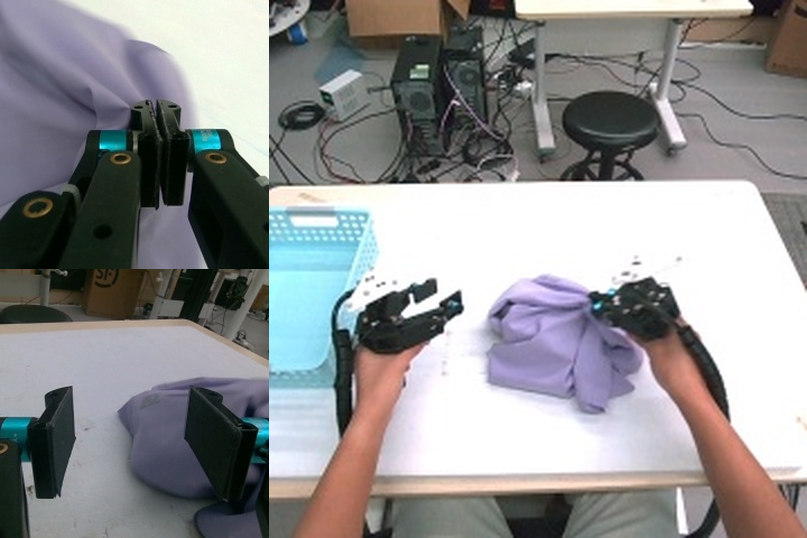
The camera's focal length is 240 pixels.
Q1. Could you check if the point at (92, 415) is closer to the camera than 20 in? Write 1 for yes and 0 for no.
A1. 1

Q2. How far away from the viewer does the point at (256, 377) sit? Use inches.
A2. 17.2

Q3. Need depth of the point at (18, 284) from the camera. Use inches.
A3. 62.7

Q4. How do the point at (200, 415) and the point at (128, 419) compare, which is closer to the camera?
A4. point at (200, 415)

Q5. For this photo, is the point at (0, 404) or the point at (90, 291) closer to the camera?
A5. point at (0, 404)

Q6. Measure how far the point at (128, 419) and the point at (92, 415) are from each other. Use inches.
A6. 1.4

